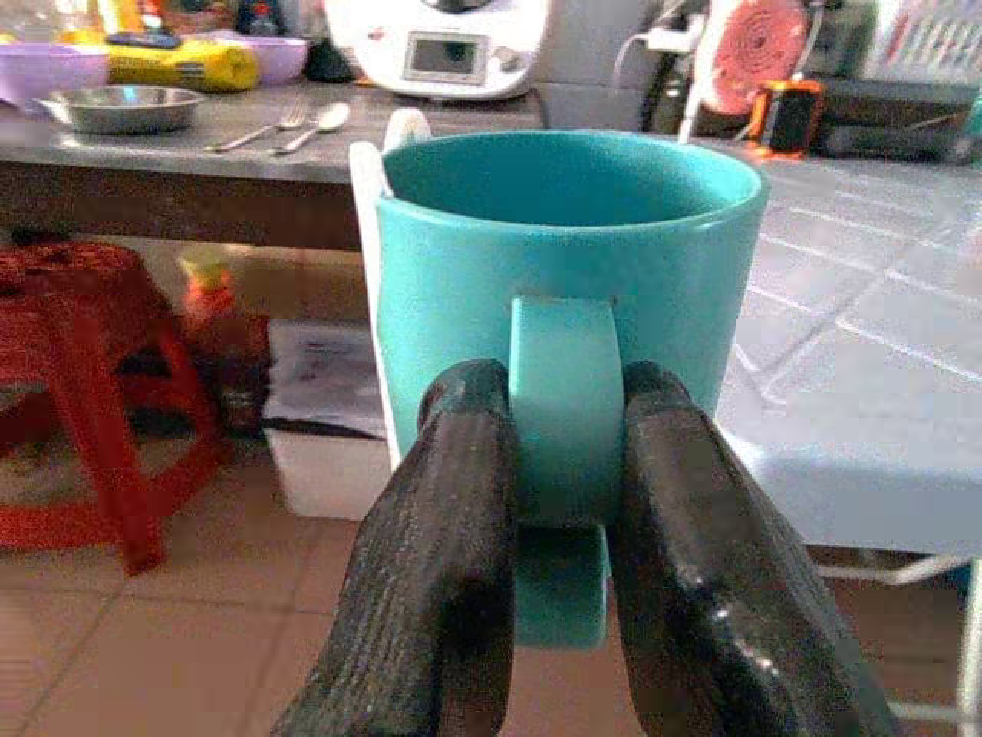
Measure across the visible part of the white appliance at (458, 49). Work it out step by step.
Actual size ~ 27.5 cm
Edge pixels: (353, 49), (540, 49)
Size in pixels = 540 - 353 = 187 px
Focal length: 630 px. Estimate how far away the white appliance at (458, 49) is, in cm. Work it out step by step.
Distance = focal length * actual size / size in pixels = 630 * 27.5 / 187 = 92.6 cm
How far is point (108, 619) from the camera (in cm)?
95.3
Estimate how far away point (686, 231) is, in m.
0.094
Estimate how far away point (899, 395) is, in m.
0.268
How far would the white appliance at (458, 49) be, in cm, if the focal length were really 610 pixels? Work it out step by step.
Distance = focal length * actual size / size in pixels = 610 * 27.5 / 187 = 89.7 cm
